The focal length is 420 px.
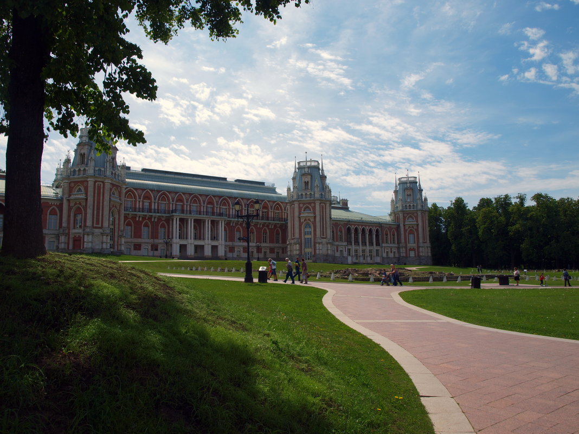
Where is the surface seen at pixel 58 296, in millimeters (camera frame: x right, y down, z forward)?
(-3002, 1028, 5473)

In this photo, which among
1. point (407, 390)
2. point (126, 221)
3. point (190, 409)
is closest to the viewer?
point (190, 409)

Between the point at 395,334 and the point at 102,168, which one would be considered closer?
the point at 395,334

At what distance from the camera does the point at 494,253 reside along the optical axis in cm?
7281

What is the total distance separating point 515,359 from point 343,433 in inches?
203

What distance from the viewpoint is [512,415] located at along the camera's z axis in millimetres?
5227

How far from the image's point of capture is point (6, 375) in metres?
3.69

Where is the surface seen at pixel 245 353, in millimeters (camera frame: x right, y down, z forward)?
(-594, 1837, 5668)

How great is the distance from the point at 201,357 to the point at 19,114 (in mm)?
5582

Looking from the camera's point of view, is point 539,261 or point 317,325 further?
point 539,261

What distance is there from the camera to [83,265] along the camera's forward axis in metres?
7.71

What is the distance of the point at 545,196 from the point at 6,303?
7852 centimetres

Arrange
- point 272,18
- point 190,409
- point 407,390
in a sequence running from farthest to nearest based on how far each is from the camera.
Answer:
point 272,18
point 407,390
point 190,409

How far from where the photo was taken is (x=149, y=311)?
6355mm

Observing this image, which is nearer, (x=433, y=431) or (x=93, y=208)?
(x=433, y=431)

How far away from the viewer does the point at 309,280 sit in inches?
1273

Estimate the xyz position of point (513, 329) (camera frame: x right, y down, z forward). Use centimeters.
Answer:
(617, 309, 1162)

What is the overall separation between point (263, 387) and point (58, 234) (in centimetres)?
5836

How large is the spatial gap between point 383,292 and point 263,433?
19714mm

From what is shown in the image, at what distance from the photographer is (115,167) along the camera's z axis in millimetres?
57969

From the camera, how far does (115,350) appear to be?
4.55m

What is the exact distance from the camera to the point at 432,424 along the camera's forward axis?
4969mm

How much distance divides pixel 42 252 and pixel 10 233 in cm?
60
